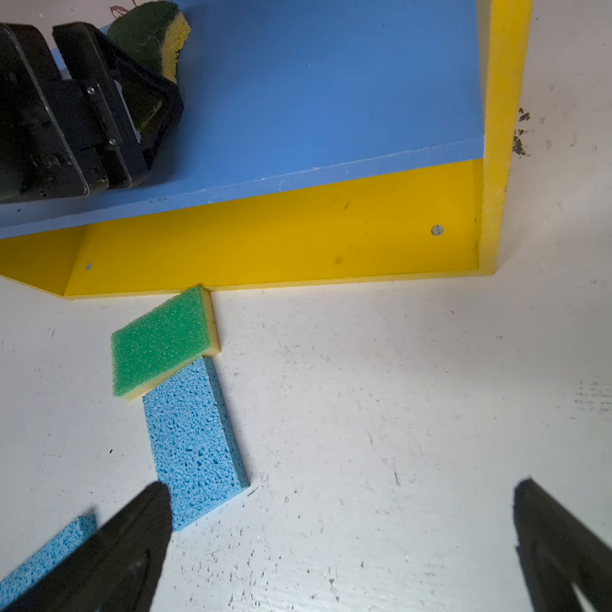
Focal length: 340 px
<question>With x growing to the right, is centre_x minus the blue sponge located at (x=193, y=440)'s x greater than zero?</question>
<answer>Yes</answer>
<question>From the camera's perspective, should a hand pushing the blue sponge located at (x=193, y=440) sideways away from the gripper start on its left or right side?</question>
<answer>Right</answer>
